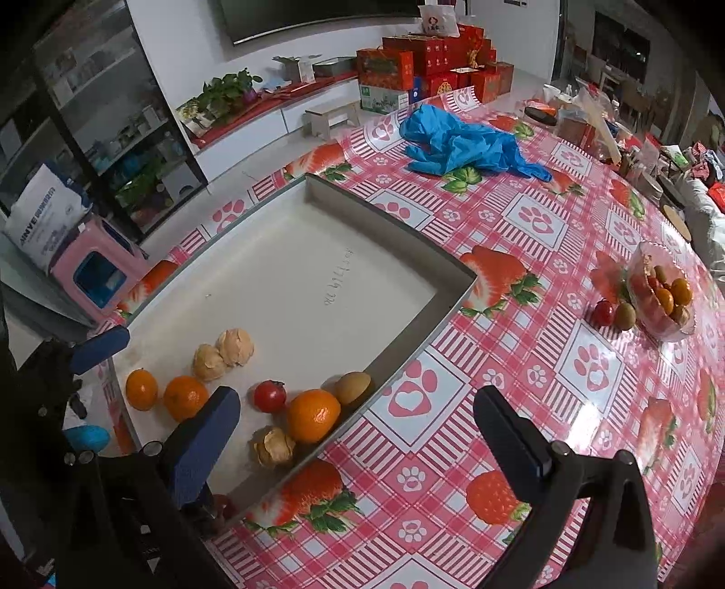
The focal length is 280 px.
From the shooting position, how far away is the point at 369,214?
247 millimetres

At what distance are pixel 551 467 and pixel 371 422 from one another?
0.467 ft

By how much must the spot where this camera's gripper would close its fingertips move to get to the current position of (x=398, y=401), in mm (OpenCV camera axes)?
(30, 30, 63)

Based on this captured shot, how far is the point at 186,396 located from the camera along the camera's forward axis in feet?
0.567

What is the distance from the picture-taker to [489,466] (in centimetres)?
15.9

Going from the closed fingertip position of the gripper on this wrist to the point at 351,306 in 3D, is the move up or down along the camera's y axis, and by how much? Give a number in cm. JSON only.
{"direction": "up", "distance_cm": 4.0}

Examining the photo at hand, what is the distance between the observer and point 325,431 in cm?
15.6

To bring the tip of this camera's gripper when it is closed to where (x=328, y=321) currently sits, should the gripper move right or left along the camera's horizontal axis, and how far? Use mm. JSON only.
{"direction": "left", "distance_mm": 22}

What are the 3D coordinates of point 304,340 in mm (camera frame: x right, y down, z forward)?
(-40, 24, 219)

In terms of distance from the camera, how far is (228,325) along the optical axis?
233mm

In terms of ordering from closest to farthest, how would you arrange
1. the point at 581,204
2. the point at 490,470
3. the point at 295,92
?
the point at 490,470
the point at 581,204
the point at 295,92

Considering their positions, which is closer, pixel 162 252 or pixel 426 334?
pixel 426 334

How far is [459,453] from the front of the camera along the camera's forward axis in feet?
0.550

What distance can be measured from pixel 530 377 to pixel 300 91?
170.5 cm

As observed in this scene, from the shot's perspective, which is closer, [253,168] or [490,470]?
[490,470]

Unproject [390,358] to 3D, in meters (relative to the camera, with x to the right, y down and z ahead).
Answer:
(0.027, 0.036, 0.205)

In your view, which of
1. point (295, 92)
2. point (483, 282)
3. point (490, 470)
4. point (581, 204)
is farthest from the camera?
point (295, 92)

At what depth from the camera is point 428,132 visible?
328mm

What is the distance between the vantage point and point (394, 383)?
0.198 m

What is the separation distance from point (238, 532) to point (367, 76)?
6.805 feet

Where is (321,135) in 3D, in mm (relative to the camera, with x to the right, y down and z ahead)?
(-202, -1033, 1408)

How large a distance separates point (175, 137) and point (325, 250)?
1.333 meters

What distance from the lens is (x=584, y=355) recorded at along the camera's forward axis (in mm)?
184

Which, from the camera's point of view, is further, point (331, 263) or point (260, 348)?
point (331, 263)

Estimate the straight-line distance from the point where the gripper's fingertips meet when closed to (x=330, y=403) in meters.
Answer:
0.043

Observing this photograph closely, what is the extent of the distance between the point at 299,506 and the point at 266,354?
12.3cm

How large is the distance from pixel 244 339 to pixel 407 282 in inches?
5.54
